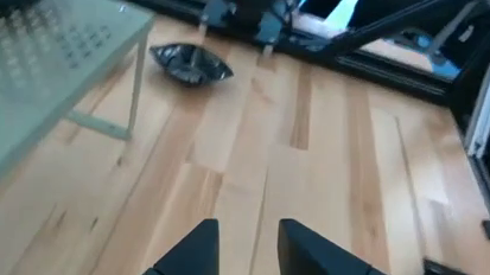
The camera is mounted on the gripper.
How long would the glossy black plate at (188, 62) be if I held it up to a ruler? approximately 98 millimeters
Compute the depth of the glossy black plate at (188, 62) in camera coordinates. approximately 496 millimeters
